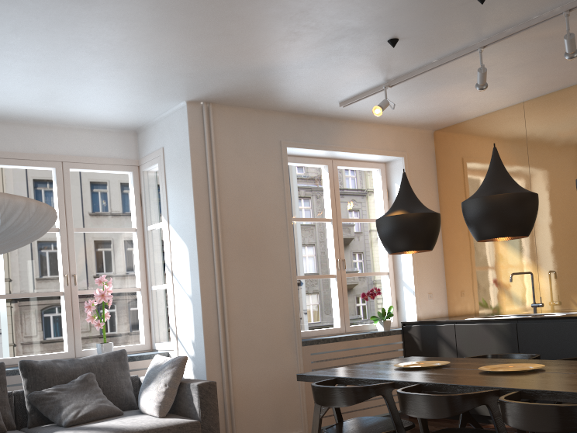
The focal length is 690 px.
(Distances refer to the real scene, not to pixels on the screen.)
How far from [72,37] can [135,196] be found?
2.20 metres

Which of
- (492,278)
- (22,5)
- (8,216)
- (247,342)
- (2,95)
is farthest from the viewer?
(492,278)

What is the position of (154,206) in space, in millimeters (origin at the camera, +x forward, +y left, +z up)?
(31529, 6139, 467)

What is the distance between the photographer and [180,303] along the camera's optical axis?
18.3 feet

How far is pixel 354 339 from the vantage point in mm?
6160

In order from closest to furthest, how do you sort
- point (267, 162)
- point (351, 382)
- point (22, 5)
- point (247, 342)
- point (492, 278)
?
1. point (22, 5)
2. point (351, 382)
3. point (247, 342)
4. point (267, 162)
5. point (492, 278)

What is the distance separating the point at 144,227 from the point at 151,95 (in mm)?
1337

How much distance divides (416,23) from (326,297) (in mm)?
56275

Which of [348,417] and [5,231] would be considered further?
[348,417]

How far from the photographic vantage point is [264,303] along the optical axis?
565 centimetres

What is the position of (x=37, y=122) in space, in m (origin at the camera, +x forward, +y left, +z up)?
(5.71, 2.07, 0.77)

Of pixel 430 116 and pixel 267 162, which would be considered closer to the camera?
pixel 267 162

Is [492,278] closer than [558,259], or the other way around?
[558,259]

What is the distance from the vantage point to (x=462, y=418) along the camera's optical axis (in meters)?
4.70

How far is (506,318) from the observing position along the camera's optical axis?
5.56m

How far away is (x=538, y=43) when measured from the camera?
4879mm

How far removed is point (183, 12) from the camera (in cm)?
390

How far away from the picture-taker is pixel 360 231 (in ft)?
205

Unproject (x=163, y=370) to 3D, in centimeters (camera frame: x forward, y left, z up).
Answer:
(473, 88, -108)

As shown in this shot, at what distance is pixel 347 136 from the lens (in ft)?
21.2

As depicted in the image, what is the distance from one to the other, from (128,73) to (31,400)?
233cm

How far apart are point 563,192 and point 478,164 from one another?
3.12ft

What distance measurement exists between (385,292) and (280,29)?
85.6 ft
